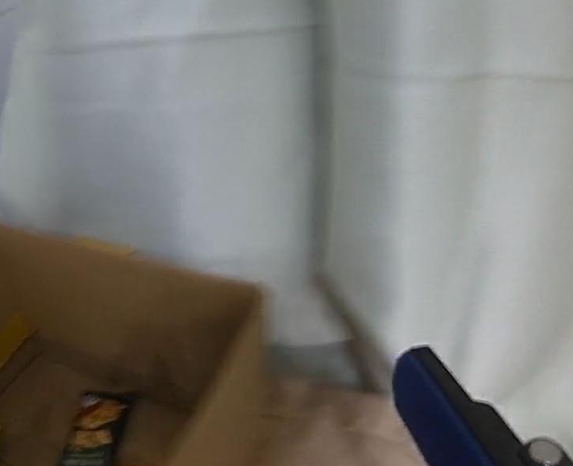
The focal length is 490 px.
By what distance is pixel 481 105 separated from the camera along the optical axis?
0.749ft

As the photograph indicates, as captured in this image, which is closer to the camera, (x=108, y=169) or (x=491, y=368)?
(x=108, y=169)

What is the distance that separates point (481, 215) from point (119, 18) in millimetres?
220

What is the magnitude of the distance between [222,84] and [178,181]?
0.068 metres

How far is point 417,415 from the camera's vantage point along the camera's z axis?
96mm

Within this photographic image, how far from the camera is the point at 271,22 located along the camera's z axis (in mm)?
221

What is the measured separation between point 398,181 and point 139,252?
0.576 ft

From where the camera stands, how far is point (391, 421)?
37.0 cm

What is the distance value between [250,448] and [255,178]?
8.04 inches

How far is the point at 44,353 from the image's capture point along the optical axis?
404 mm

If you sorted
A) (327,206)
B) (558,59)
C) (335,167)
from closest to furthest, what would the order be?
1. (558,59)
2. (335,167)
3. (327,206)

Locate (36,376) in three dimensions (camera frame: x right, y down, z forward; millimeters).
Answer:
(-220, 135, 388)

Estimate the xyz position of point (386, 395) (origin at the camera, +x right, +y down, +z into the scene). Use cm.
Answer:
(8.6, 13.2, 38.2)

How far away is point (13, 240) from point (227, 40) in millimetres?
237

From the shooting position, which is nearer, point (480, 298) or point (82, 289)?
point (480, 298)

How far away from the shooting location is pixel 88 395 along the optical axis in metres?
0.377

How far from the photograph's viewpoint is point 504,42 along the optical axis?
209 millimetres

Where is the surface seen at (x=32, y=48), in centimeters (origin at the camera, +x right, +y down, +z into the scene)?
(-14.9, -11.2, 25.0)

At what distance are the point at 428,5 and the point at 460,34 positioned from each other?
0.071ft

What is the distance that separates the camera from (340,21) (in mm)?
219

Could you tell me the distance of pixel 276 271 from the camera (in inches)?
13.28

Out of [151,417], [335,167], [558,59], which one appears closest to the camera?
[558,59]

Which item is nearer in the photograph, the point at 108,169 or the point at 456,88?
the point at 456,88
